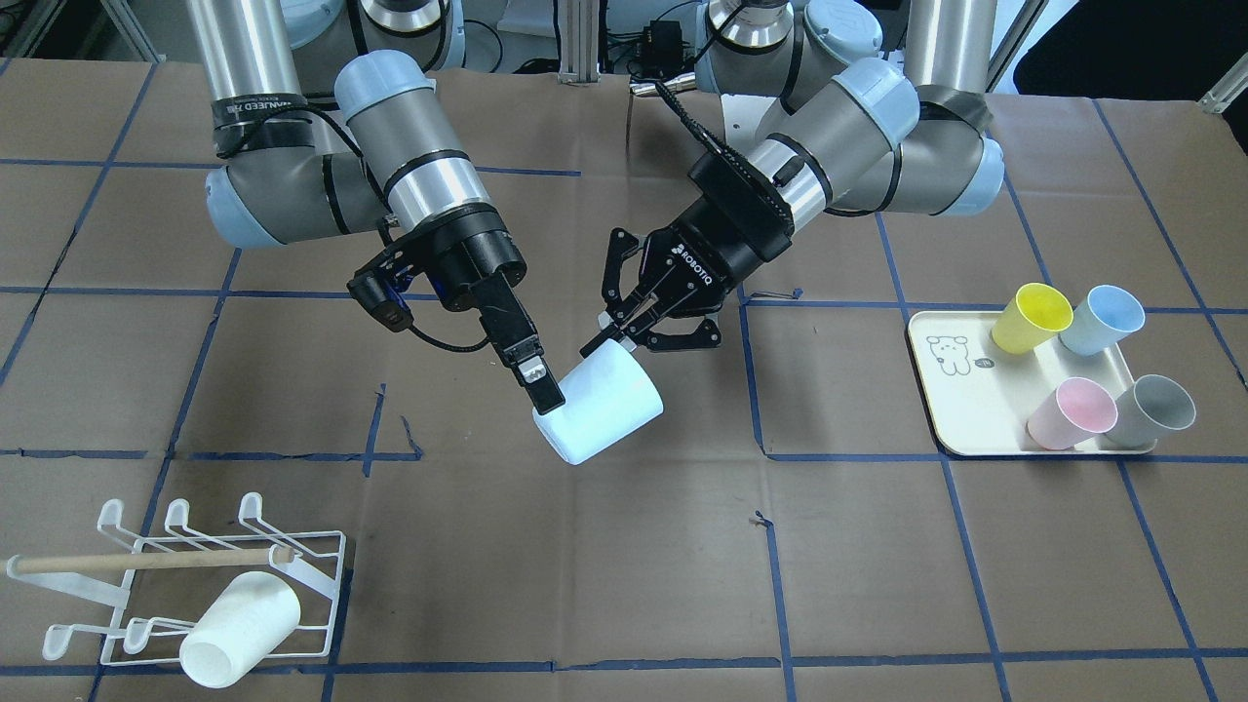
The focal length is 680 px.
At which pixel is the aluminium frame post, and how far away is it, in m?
(578, 19), 1.091 m
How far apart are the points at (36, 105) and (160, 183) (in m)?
0.296
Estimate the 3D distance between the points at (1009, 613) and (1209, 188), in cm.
87.7
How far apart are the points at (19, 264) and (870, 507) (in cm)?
120.3
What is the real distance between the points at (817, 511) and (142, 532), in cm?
79.2
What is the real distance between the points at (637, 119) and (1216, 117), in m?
1.052
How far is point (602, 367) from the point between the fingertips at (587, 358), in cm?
3.2
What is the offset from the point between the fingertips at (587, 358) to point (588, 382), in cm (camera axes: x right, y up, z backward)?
0.3, -1.9, 3.3
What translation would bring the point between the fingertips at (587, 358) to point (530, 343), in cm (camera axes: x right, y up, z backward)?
-3.5, 1.0, 8.1
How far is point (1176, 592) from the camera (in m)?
0.803
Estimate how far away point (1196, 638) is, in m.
0.780
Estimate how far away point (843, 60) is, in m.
0.931
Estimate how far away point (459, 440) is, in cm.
86.1
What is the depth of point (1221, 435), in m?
0.911
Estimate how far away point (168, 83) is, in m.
1.149
